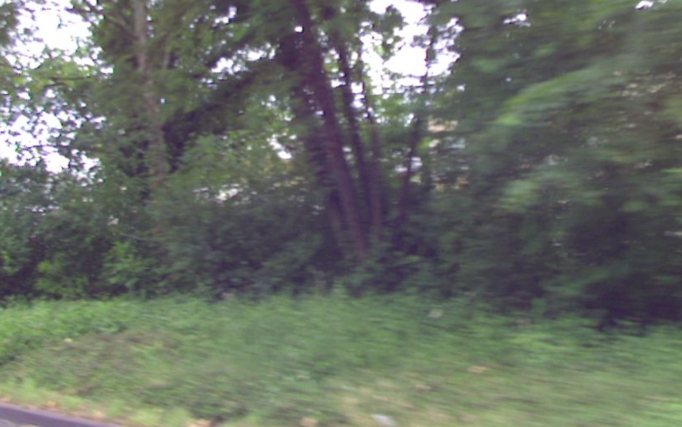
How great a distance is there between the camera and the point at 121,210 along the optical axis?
18396 mm

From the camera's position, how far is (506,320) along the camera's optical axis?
8491 mm

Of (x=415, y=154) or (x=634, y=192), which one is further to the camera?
(x=415, y=154)

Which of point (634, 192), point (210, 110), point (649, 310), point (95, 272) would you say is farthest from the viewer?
point (210, 110)

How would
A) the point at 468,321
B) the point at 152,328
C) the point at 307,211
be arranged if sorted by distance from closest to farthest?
the point at 468,321, the point at 152,328, the point at 307,211

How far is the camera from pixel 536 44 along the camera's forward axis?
27.0ft

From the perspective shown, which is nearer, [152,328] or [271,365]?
[271,365]

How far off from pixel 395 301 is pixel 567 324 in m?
3.25

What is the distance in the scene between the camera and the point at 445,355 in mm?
7908

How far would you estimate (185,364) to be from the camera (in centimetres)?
899

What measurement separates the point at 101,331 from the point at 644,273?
678 centimetres

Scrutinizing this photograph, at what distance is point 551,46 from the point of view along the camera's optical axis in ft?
25.7

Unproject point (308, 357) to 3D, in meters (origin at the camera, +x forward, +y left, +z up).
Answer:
(7.94, 0.30, -1.29)

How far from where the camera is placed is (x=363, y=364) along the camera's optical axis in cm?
794

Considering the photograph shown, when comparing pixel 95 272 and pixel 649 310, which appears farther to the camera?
pixel 95 272

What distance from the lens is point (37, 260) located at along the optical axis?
17.4m

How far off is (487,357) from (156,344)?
3.94 m

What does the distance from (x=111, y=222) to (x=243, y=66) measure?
668 cm

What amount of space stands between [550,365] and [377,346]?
1751mm

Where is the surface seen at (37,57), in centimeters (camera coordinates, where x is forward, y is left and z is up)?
(1496, 520, 259)

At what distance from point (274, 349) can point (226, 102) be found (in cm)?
1584

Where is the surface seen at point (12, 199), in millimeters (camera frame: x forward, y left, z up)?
(18147, 6860, 276)

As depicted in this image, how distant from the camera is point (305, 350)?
8.00 meters
